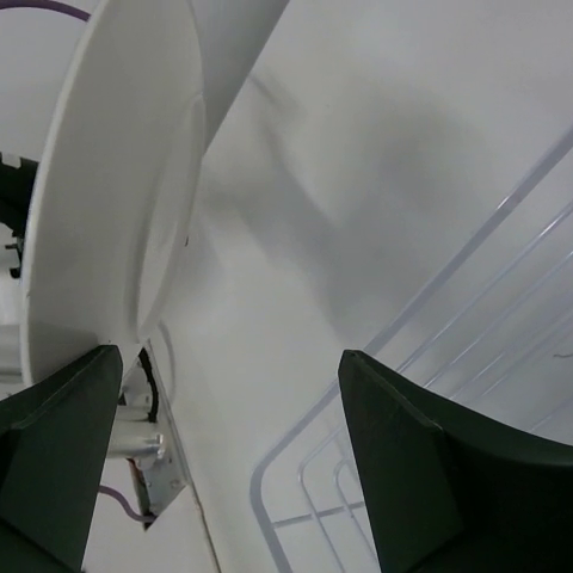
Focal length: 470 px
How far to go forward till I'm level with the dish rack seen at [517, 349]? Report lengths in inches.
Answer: 3
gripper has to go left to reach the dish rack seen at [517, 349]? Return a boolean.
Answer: False
